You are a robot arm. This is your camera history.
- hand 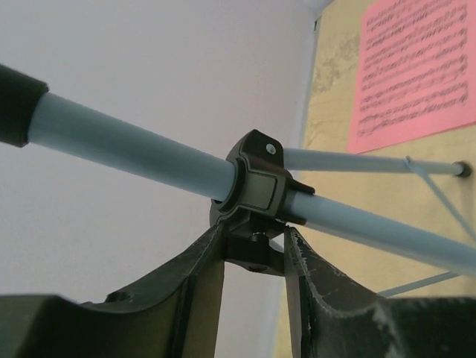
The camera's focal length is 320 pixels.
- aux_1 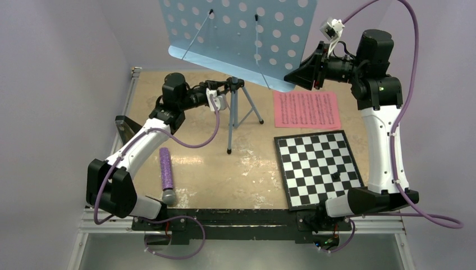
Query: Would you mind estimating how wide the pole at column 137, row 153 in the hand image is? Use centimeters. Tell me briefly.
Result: I'd say 1.8 centimetres.
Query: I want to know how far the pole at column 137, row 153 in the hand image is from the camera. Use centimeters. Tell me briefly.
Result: The camera is 12.3 centimetres from the pole at column 137, row 153 in the hand image.
